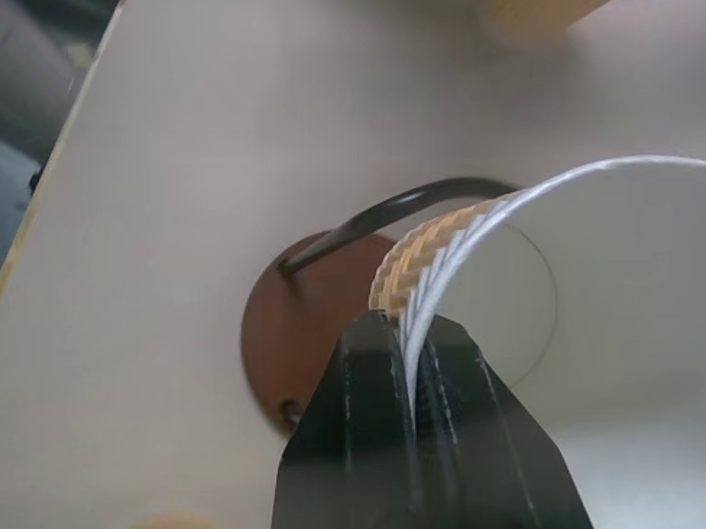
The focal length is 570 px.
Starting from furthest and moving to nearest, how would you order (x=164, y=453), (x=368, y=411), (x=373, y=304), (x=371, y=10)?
1. (x=371, y=10)
2. (x=164, y=453)
3. (x=373, y=304)
4. (x=368, y=411)

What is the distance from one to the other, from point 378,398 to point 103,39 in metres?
0.262

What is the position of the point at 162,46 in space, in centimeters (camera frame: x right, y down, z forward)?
(-9.2, -10.5, 27.4)

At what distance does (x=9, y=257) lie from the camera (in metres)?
0.240

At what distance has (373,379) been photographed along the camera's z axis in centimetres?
7.0

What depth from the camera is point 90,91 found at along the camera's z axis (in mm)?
260

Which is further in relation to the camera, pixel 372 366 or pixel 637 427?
pixel 637 427

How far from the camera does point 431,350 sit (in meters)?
0.074

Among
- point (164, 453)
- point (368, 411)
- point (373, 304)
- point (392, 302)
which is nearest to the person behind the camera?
point (368, 411)

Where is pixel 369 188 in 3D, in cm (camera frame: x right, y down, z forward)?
(0.9, -3.9, 29.5)

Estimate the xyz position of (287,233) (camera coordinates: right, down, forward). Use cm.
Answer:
(-3.2, -1.5, 27.7)

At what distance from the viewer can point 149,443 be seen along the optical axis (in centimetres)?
24.6

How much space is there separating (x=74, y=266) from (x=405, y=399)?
0.220m

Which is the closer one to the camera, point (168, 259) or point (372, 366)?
point (372, 366)

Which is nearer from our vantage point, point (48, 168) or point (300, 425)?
point (300, 425)

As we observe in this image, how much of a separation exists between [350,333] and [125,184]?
8.35 inches

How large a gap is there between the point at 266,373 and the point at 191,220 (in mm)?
79

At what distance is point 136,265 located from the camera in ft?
0.835

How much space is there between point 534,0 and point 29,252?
269mm

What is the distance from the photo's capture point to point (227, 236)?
269 mm

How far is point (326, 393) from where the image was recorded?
0.227 feet

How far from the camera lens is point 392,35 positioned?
313 mm

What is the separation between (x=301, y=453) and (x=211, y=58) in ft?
0.845
